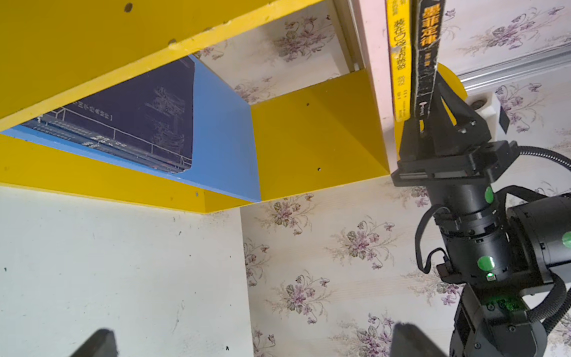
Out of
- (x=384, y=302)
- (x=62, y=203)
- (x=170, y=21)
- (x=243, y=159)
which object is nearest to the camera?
(x=170, y=21)

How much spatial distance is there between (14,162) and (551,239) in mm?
555

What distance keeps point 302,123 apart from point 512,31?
1.563 feet

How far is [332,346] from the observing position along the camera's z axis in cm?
88.2

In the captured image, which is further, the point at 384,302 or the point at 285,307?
the point at 285,307

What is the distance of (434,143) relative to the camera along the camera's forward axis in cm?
33.1

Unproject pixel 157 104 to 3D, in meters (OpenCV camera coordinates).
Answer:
(-0.137, -0.074, 0.343)

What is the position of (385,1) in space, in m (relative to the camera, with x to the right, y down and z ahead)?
(0.051, -0.086, 0.172)

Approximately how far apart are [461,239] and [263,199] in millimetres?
400

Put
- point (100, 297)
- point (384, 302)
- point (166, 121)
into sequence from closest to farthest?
point (166, 121) < point (100, 297) < point (384, 302)

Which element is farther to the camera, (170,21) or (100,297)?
(100,297)

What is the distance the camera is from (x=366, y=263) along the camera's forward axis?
2.911 feet

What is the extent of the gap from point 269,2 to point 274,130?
1.779 ft

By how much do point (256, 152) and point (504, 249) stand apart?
1.521 feet

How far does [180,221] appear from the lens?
0.647 metres

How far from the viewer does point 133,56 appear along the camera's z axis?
18.4 centimetres

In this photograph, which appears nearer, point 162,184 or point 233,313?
point 162,184

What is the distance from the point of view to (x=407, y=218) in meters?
0.874

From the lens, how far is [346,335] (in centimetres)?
87.7

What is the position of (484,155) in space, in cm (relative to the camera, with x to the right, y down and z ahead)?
(17.9, -2.1, 32.1)

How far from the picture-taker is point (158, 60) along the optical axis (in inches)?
7.29

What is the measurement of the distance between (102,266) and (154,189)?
6.02 inches

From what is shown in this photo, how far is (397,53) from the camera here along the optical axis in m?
0.220
